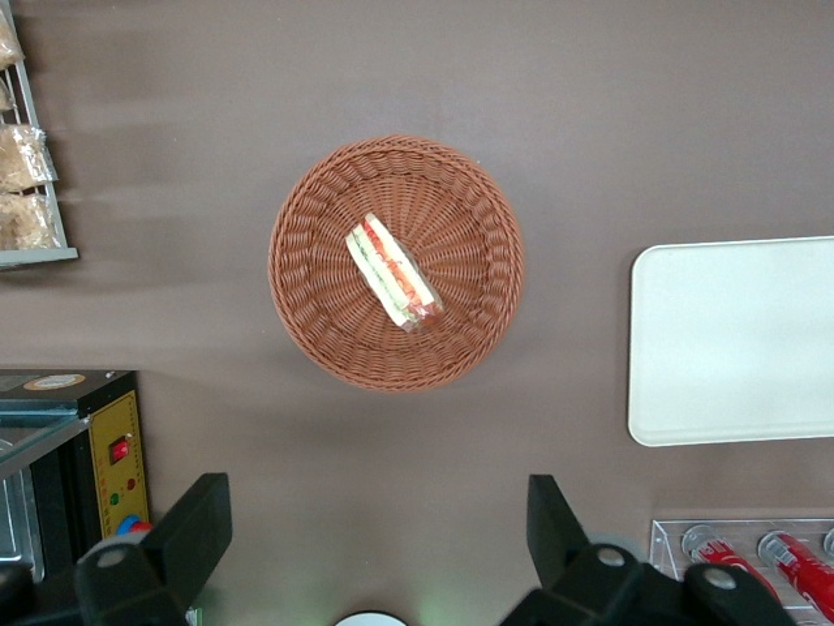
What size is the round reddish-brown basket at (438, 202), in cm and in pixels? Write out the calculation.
Real size ≈ 29.0 cm
Edge pixels: (396, 136), (396, 390)
Apparent size = 390 − 136 = 254 px
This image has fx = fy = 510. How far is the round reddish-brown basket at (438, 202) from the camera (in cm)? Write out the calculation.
Distance from the camera = focal length × real size / apparent size = 510 × 29.0 / 254 = 58.2 cm
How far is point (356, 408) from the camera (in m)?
0.67
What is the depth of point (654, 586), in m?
0.10
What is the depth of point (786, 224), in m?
0.62
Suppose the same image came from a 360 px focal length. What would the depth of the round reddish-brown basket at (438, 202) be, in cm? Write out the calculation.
Distance from the camera = focal length × real size / apparent size = 360 × 29.0 / 254 = 41.1 cm
